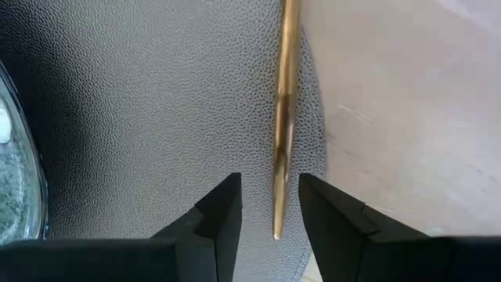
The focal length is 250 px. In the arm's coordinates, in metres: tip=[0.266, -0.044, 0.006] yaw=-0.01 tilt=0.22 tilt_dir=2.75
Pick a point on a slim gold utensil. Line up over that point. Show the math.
Slim gold utensil: pixel (283, 117)
Spot straight below the gripper: (277, 172)
Gap right in the picture ≈ 0.002 m
Gap up in the picture ≈ 0.027 m
Picture right, in the arm's axes = (cos(yaw), sin(yaw)) = (cos(-0.01), sin(-0.01)) = (1.000, -0.010)
Picture up, in the arm's axes = (-sin(yaw), cos(yaw)) = (0.010, 1.000)
Move = gap right × picture right + gap up × picture up = 0.002 × (1.000, -0.010) + 0.027 × (0.010, 1.000) = (0.002, 0.027) m
Target = tip + move = (0.266, -0.044) + (0.002, 0.027) = (0.268, -0.017) m
Distance to move = √(0.002² + 0.027²) = 0.027 m
Lined up already (within 0.02 m)? 0.027 ≥ 0.02, so no
